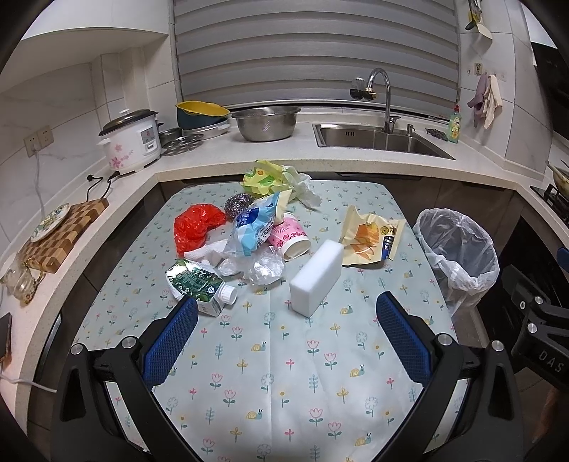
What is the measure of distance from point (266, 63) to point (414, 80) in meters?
0.823

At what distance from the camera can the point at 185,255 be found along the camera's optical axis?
0.381 meters

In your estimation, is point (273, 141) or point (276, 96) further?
point (276, 96)

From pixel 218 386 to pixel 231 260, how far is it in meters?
0.201

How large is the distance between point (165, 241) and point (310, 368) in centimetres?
41.7

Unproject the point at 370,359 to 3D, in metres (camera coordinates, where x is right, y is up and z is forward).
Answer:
(0.112, -0.170, 0.237)

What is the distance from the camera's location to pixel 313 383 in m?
0.222

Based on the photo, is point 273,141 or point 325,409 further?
point 273,141

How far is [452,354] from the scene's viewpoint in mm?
53

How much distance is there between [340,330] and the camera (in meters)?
0.279

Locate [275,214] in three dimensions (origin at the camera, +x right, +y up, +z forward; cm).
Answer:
(-1.7, 2.6, 35.8)

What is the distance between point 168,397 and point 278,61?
4.255 ft

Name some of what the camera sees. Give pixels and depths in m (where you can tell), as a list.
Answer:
- yellow-green bag (266,179): 0.574 m
- steel scourer (238,204)

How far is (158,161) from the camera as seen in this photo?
0.753 meters

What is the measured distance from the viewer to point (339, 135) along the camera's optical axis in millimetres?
1007

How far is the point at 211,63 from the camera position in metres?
0.879

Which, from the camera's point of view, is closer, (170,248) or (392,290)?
(392,290)

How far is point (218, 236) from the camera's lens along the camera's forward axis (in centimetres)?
46.4
